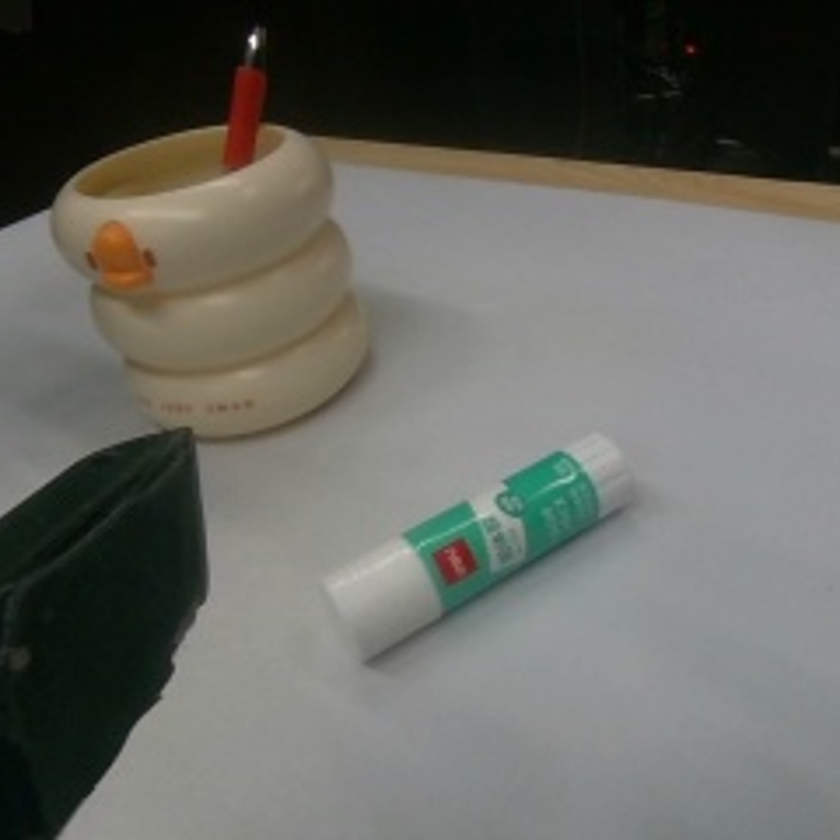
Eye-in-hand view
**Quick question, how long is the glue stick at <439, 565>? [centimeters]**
close to 9.3 cm

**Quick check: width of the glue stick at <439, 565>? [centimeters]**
Maybe 2.4 cm.

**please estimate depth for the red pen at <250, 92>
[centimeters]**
Depth: 29.1 cm.

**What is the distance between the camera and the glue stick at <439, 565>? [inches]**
About 8.2 in.

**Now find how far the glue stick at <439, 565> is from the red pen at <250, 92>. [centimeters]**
Just about 20.0 cm.

